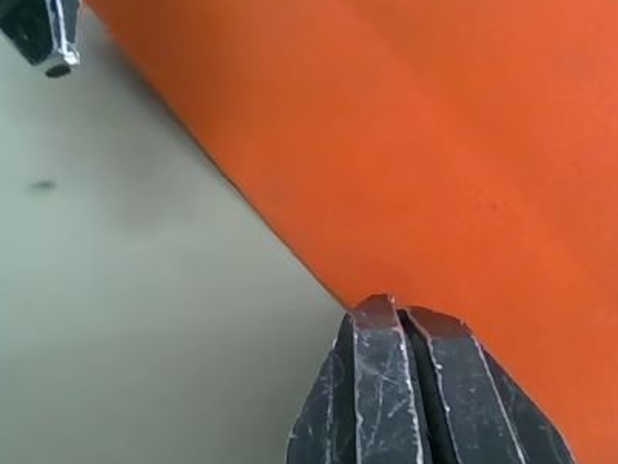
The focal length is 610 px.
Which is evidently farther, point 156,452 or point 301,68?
point 301,68

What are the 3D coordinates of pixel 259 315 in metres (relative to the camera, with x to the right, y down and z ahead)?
(-0.009, 0.015, 0.107)

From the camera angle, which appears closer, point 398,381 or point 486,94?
point 398,381

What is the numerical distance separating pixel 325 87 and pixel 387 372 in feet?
0.23

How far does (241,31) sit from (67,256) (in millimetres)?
54

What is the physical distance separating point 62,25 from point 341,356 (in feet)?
0.19

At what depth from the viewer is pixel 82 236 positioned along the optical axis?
4.10 inches

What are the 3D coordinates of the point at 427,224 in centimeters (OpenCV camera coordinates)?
(2.4, -0.2, 12.1)

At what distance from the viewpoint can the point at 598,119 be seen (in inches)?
5.02

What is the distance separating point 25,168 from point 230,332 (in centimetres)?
4.5

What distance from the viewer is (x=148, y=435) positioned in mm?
91

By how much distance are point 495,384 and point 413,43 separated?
80 millimetres

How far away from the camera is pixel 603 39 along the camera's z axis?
0.13 metres

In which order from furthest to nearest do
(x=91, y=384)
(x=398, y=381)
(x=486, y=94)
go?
(x=486, y=94)
(x=91, y=384)
(x=398, y=381)

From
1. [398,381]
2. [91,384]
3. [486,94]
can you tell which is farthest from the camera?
[486,94]

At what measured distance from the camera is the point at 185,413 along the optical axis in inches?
3.70

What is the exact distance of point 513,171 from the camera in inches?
4.99

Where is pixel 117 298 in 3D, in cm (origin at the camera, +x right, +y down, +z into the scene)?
(-3.1, 1.1, 10.1)

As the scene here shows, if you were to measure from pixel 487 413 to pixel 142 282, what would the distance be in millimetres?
62

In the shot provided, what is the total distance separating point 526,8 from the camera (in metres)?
0.12

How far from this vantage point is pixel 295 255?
115 millimetres

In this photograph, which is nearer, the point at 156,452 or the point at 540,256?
the point at 156,452

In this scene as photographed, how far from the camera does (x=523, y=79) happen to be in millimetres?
127
